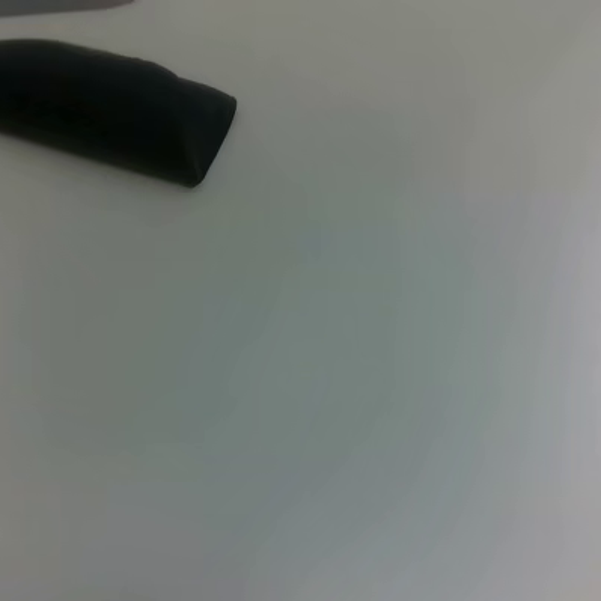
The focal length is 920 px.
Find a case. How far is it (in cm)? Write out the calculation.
Pixel: (83, 107)
Edge pixels: (64, 152), (94, 50)
Size in pixels = √((94 − 64)² + (152 − 50)²) = 106 px
Physical size ≈ 5.9 cm
Depth = focal length × physical size ÷ size in pixels = 920 × 5.9 ÷ 106 = 51.2 cm
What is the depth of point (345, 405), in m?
0.44
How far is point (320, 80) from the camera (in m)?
0.57
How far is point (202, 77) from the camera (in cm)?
58.4
